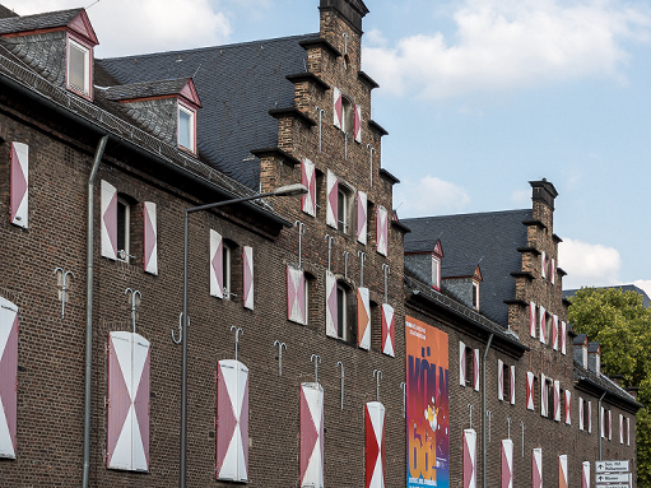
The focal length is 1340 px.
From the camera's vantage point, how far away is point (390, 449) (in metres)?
34.7

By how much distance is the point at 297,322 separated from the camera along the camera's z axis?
29542 mm

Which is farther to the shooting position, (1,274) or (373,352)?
(373,352)

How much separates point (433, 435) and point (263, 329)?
1162 centimetres

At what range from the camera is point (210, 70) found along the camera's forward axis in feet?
114

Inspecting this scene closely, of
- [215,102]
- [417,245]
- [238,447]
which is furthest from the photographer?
[417,245]

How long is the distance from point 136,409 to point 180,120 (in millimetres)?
6727

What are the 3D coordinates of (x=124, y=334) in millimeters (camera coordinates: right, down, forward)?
(-3413, 1534, 22688)

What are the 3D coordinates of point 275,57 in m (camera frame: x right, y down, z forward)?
(-1.26, -4.71, 33.91)

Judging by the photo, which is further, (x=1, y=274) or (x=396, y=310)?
(x=396, y=310)

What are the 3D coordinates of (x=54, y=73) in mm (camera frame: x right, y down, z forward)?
(-4655, -2928, 23013)

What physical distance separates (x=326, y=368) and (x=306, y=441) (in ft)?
7.12

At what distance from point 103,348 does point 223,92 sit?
12.6m

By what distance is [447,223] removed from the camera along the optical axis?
55231 millimetres

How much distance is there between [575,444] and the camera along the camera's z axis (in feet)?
181

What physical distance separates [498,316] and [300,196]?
65.1 ft

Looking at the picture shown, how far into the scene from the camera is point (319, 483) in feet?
98.2

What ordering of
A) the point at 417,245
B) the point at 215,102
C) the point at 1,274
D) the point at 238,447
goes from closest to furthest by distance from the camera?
1. the point at 1,274
2. the point at 238,447
3. the point at 215,102
4. the point at 417,245

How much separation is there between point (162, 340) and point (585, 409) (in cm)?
3679

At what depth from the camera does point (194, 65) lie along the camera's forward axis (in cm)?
3519

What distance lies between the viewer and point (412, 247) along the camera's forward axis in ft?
136

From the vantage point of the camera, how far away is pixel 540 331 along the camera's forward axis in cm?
5012

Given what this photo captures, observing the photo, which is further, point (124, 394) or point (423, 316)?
point (423, 316)
